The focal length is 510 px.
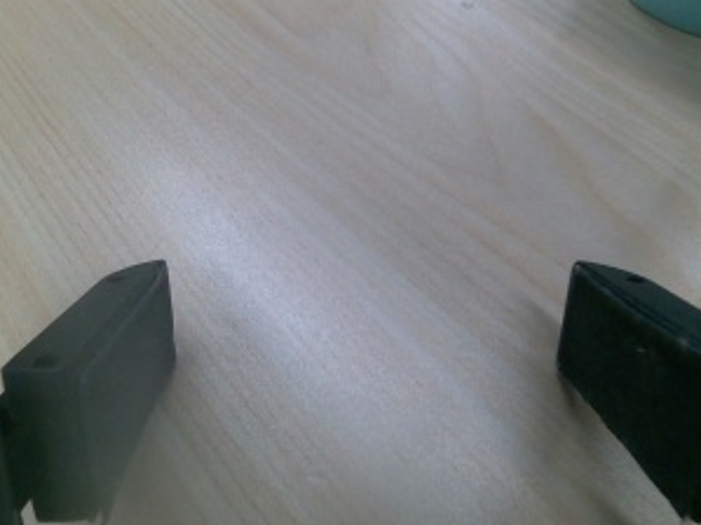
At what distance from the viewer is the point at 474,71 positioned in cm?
14.5

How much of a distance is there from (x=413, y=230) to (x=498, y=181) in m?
0.026

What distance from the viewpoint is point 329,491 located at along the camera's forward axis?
9.4 cm

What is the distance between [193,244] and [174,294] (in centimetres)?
1.3

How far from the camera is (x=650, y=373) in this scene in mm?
72

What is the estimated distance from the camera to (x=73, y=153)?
0.127 meters

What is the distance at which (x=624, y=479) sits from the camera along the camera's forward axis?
0.319 ft

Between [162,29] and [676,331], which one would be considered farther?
[162,29]

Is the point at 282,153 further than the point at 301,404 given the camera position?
Yes

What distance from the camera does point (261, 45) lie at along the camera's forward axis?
0.147 metres

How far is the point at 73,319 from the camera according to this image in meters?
0.069

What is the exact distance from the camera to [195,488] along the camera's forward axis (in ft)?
0.304

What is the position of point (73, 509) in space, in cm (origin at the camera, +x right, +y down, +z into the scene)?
(-3.6, 3.2, 6.4)

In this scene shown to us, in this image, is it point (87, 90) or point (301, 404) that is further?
point (87, 90)

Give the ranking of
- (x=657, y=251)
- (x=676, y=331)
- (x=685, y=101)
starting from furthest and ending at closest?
(x=685, y=101), (x=657, y=251), (x=676, y=331)

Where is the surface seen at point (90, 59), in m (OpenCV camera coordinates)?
(-0.075, -0.059, 0.142)

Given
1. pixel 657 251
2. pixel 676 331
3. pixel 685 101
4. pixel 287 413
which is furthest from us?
pixel 685 101

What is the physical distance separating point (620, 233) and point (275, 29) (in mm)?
110

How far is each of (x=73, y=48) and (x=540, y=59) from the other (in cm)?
13.6

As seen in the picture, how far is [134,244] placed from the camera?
0.115m

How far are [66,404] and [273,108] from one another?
0.097 meters

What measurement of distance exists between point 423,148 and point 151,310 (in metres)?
0.081

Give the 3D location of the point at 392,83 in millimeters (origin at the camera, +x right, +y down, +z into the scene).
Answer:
(12, -50, 142)
